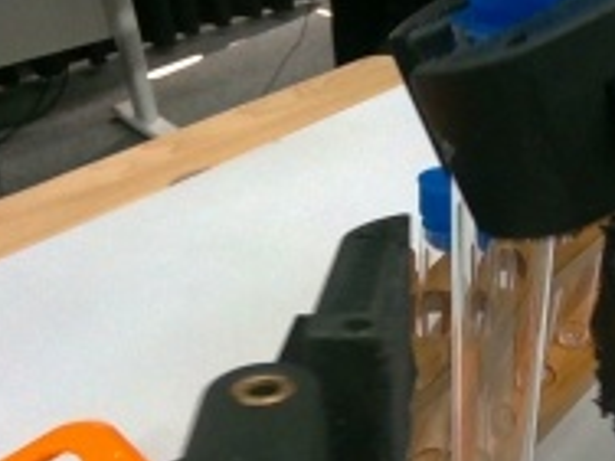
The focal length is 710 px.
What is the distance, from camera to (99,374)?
322mm

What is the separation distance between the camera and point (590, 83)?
0.070m

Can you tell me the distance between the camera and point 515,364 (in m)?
0.107

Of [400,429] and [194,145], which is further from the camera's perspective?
[194,145]

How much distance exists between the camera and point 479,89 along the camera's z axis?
0.237ft

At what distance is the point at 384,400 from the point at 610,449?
0.216 metres

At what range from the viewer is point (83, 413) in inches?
11.99

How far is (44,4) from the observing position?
166.8cm

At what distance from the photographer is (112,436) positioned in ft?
0.756

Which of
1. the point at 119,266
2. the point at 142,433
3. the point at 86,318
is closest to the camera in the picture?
the point at 142,433

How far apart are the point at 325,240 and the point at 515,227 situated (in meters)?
0.310

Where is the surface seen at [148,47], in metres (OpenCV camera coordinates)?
(-0.481, -0.573, 2.377)

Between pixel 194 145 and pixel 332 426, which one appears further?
pixel 194 145

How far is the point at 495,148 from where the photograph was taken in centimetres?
7.5

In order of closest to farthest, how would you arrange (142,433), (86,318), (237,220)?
1. (142,433)
2. (86,318)
3. (237,220)

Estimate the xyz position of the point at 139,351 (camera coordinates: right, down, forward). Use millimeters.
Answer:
(-72, 54, 331)

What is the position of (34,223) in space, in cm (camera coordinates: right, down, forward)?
(-16.1, -0.3, 46.6)

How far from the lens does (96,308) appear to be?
0.359m

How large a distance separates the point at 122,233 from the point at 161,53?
2054mm

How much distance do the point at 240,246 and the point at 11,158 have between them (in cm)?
161.2

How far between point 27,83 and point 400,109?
6.290 ft

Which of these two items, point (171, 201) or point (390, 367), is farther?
point (171, 201)
